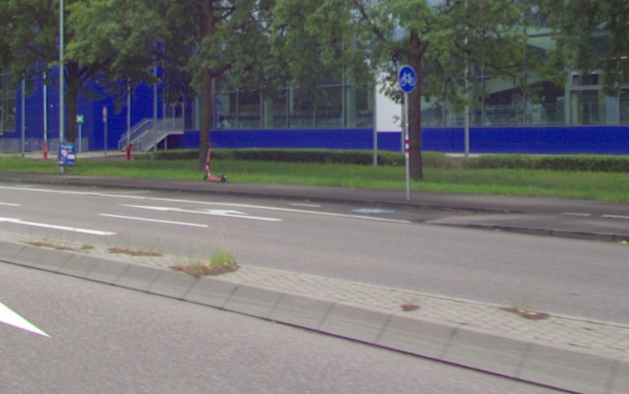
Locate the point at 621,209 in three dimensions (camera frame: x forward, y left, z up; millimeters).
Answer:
(14745, -5900, -220)

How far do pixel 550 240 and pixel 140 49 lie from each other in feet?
76.1

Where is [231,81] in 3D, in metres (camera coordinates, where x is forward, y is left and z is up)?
(30.24, 3.35, 4.53)

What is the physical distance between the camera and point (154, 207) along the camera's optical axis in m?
16.9

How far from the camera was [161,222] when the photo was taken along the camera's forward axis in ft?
44.4

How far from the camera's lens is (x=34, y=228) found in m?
12.3

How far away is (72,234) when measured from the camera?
37.2ft

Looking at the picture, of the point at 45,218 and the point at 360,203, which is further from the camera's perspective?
the point at 360,203

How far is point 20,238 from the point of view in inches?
433

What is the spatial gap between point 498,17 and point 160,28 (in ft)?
39.4

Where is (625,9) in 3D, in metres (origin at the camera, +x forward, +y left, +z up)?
(18.69, -7.80, 4.55)

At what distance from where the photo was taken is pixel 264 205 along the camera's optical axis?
17.8 metres

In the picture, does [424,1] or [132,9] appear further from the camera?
[132,9]

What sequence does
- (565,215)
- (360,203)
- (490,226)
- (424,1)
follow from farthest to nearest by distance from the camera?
1. (424,1)
2. (360,203)
3. (565,215)
4. (490,226)

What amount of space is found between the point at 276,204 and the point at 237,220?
3.66 metres

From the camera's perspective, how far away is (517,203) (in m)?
16.4

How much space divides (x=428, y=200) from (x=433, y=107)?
1089 centimetres

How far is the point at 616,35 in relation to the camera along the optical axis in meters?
19.0

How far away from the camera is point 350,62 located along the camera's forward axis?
1091 inches

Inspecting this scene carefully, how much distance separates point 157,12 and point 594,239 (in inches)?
897

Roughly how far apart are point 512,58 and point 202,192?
11.5 metres

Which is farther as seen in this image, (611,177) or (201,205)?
(611,177)

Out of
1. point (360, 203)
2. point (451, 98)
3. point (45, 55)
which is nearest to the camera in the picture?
point (360, 203)
